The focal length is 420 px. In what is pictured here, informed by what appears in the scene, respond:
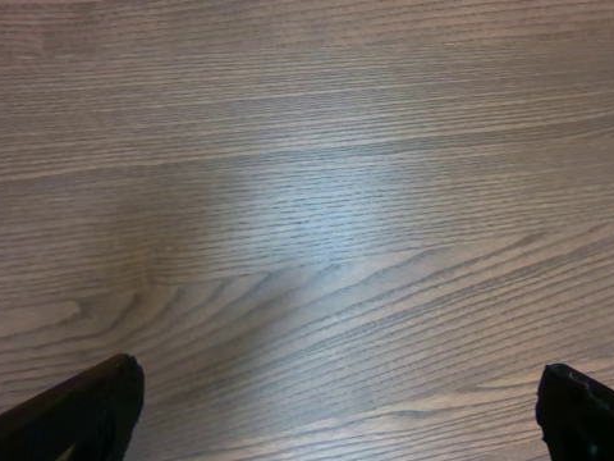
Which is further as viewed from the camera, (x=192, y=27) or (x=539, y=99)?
(x=539, y=99)

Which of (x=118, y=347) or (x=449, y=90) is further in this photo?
(x=449, y=90)

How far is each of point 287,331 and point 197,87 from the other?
0.195m

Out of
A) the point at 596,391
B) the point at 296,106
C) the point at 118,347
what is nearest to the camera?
the point at 596,391

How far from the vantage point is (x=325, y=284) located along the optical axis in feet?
1.065

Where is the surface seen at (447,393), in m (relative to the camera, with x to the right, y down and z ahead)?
(0.116, 0.135, 0.334)

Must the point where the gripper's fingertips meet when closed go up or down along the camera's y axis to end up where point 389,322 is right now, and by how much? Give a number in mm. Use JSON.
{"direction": "down", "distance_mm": 40}

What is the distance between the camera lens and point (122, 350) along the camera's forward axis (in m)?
0.304

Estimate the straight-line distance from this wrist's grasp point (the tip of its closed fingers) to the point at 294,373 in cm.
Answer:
23.7

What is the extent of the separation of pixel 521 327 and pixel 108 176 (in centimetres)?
35.2

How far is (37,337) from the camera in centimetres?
29.7

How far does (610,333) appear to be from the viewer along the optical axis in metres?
0.358

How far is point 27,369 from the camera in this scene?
295mm

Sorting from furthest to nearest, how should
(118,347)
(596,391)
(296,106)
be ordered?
(296,106), (118,347), (596,391)

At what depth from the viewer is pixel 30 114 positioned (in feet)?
0.992

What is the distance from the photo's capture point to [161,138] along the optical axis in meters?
0.313

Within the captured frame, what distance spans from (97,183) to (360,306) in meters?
0.212

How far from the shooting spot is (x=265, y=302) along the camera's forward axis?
318mm

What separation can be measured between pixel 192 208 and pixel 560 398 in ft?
0.898

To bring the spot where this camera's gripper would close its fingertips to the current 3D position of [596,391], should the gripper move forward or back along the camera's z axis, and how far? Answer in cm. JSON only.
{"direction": "back", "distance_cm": 2.2}

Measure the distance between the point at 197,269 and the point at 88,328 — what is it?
3.25 inches

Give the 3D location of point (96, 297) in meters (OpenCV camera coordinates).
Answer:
(-0.146, 0.047, 0.303)

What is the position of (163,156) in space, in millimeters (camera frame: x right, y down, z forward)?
(-104, -54, 313)

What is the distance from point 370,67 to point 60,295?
28.6 cm

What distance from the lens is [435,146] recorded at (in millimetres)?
342

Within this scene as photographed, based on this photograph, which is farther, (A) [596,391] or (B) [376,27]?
(B) [376,27]

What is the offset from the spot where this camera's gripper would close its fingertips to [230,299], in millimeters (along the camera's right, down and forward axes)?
(-63, 17, 220)
